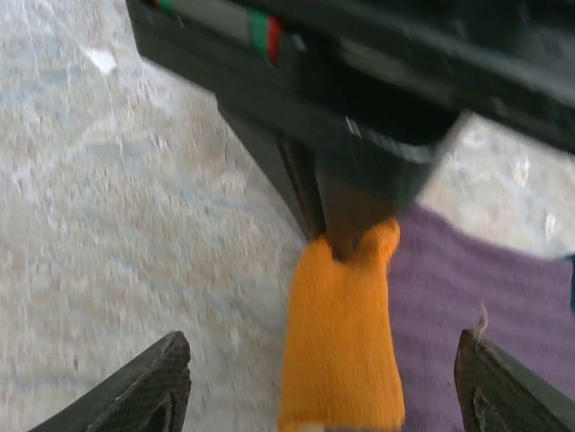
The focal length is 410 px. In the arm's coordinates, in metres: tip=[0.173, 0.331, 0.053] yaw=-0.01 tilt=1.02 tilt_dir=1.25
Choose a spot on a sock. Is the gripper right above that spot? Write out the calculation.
Sock: pixel (342, 382)
Going straight down, the gripper lands at: (256, 373)
Error right in the image: about 0.017 m
Error up in the image: about -0.004 m
Image right, in the arm's axes = (cos(yaw), sin(yaw)) = (cos(-0.01), sin(-0.01)) = (1.000, -0.010)
Image up, in the arm's axes = (-sin(yaw), cos(yaw)) = (0.010, 1.000)
Move = error right * image right + error up * image up = 0.017 * (1.000, -0.010) + (-0.004) * (0.010, 1.000) = (0.017, -0.004) m
New position = tip + move = (0.173, 0.331) + (0.017, -0.004) = (0.190, 0.327) m
Distance to move = sqrt(0.017^2 + (-0.004)^2) = 0.017 m
Lined up (within 0.02 m)? 0.017 < 0.02, so yes
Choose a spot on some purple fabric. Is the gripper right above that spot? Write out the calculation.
Purple fabric: pixel (447, 271)
Going straight down, the gripper lands at: (256, 373)
Error right in the image: about 0.077 m
Error up in the image: about 0.042 m
Image right, in the arm's axes = (cos(yaw), sin(yaw)) = (cos(-0.01), sin(-0.01)) = (1.000, -0.010)
Image up, in the arm's axes = (-sin(yaw), cos(yaw)) = (0.010, 1.000)
Move = error right * image right + error up * image up = 0.077 * (1.000, -0.010) + 0.042 * (0.010, 1.000) = (0.077, 0.041) m
New position = tip + move = (0.173, 0.331) + (0.077, 0.041) = (0.250, 0.372) m
Distance to move = sqrt(0.077^2 + 0.041^2) = 0.087 m
Lined up (within 0.02 m)? 0.087 >= 0.02, so no
